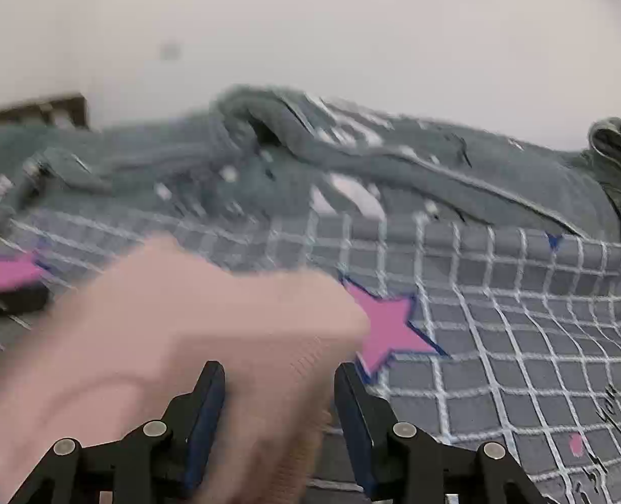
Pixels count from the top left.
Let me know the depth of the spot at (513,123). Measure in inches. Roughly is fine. roughly 23 in
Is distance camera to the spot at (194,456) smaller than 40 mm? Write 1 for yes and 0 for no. 0
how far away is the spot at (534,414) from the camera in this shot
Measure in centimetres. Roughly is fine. roughly 16 cm
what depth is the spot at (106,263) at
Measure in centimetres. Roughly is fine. roughly 32 cm
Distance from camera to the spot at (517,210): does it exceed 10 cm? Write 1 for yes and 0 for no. 1
